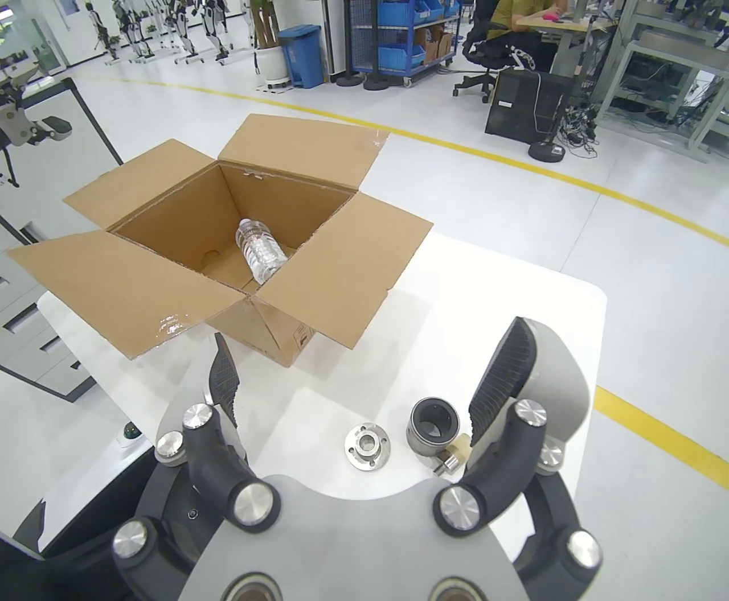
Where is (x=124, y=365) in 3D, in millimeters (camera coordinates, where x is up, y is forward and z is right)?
(-104, 430, -388)

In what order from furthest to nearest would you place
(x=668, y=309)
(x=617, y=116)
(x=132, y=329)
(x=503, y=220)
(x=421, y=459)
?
(x=617, y=116)
(x=503, y=220)
(x=668, y=309)
(x=421, y=459)
(x=132, y=329)

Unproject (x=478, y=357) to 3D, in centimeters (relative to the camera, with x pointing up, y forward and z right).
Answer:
(-8.4, 40.4, 16.3)

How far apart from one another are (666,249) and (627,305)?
57.8 cm

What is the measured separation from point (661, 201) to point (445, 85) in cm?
257.8

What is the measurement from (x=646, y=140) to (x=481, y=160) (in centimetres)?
163.9

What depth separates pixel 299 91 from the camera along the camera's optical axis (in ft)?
10.118

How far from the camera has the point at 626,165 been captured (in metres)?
1.954

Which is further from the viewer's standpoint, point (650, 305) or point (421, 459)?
point (650, 305)

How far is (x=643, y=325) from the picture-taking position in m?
1.140

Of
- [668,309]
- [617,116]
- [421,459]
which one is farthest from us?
[617,116]

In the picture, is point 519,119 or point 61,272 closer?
point 61,272

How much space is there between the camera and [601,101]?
8.069 feet

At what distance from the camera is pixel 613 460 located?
2.703ft

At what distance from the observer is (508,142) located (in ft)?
7.249

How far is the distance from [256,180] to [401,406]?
44.9 centimetres

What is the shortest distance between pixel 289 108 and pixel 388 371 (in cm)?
324.7

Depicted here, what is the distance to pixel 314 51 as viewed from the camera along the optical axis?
9.554ft

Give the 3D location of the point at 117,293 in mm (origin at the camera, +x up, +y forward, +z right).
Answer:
(7, 275, -256)

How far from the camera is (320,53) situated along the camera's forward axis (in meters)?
2.993

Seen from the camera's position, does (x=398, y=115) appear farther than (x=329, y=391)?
Yes

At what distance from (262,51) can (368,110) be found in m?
1.446

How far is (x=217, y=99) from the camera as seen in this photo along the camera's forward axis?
116.21 inches
